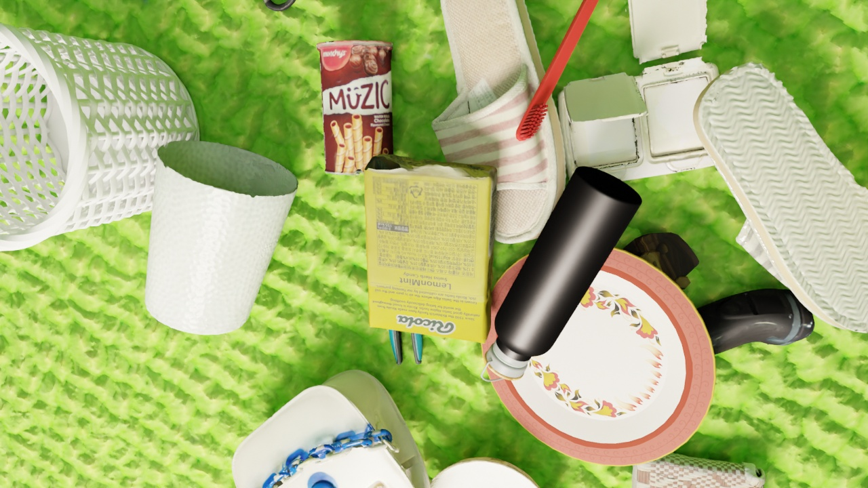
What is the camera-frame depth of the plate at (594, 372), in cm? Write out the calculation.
Opposite edges: (683, 291), (542, 442)
Real span parallel to the image plane ≈ 20.3 cm
Span in the image = √((683 − 542)² + (442 − 291)²) = 207 px
Focal length ≈ 620 px
Depth = focal length × real span ÷ span in the image = 620 × 20.3 ÷ 207 = 60.8 cm
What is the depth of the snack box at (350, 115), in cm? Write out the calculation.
Opposite edges: (354, 40), (355, 173)
Real span parallel to the image plane ≈ 12.8 cm
Span in the image = √((355 − 354)² + (173 − 40)²) = 133 px
Depth = focal length × real span ÷ span in the image = 620 × 12.8 ÷ 133 = 59.7 cm
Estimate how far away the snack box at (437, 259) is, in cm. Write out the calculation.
Opposite edges: (431, 160), (431, 336)
Real span parallel to the image plane ≈ 16.7 cm
Span in the image = 336 − 160 = 176 px
Depth = focal length × real span ÷ span in the image = 620 × 16.7 ÷ 176 = 58.8 cm
